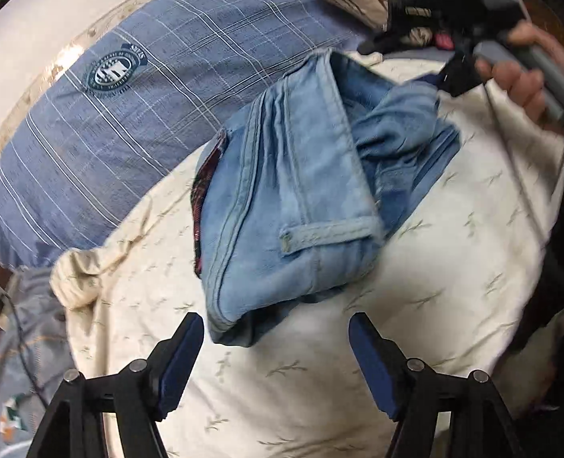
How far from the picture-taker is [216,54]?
42.6 cm

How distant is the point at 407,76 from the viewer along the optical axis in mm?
319

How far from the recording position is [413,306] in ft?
0.467

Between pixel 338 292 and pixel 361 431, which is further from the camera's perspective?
pixel 338 292

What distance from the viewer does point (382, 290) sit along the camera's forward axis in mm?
161

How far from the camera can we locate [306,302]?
18.1 cm

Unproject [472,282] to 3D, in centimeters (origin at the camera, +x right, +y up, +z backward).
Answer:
(13.2, -3.3, -12.8)

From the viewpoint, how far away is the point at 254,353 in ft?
0.563

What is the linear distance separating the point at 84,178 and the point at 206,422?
0.520 meters

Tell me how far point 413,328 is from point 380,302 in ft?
0.104

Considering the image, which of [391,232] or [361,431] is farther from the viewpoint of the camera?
[391,232]

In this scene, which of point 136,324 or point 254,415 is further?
point 136,324

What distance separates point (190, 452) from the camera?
129 millimetres

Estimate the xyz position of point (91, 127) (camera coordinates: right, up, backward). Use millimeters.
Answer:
(-405, 233, -377)

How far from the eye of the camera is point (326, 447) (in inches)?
4.29

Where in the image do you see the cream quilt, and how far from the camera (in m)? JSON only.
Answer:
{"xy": [296, 417], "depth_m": 0.131}

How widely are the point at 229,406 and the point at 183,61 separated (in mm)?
590

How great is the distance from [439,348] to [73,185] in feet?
2.107
